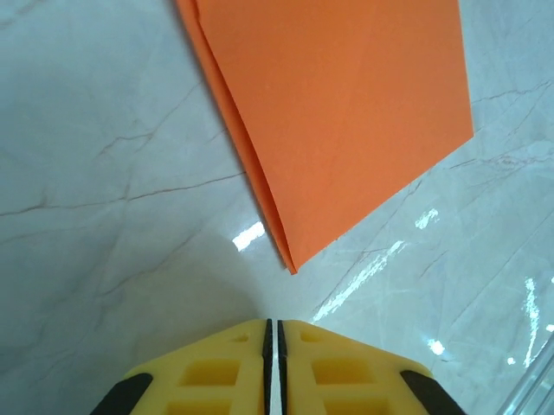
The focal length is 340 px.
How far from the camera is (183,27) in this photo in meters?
0.071

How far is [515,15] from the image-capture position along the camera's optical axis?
0.131 meters

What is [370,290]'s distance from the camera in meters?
0.117

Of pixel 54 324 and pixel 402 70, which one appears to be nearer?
pixel 54 324

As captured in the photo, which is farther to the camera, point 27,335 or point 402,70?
point 402,70

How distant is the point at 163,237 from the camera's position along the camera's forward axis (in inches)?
3.02

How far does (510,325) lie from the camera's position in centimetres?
18.2

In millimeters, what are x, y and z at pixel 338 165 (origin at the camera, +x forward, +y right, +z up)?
(98, 19, 12)

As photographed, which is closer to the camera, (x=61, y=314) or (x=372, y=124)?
(x=61, y=314)

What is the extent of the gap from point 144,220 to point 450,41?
0.114 meters

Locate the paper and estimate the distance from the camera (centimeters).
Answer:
(346,112), 9.6 centimeters

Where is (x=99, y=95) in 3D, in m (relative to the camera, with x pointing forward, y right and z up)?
(0.065, -0.033, 0.022)

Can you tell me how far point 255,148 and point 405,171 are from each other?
0.058 m

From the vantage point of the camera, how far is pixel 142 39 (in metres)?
0.067

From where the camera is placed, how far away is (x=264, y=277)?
93 mm

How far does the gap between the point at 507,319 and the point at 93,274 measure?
20.1cm

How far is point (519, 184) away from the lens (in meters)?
0.158

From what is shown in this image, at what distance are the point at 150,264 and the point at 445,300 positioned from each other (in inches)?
4.88
